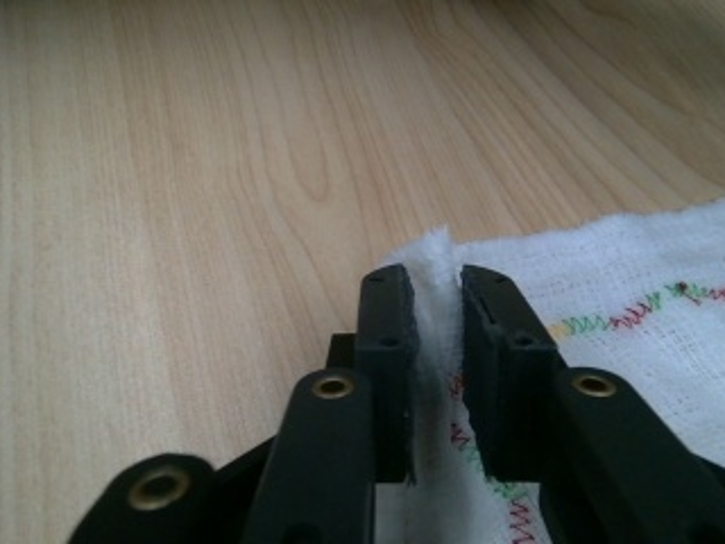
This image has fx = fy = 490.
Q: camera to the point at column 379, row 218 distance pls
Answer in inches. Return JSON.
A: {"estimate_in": 5.1}
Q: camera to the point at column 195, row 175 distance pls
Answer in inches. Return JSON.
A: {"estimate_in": 5.2}
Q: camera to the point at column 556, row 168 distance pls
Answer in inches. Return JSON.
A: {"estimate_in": 5.5}
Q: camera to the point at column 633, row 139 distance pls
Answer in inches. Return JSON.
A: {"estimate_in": 5.8}
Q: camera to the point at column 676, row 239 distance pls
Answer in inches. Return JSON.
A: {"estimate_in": 5.2}
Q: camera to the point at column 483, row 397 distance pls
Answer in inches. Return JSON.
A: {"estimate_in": 3.0}
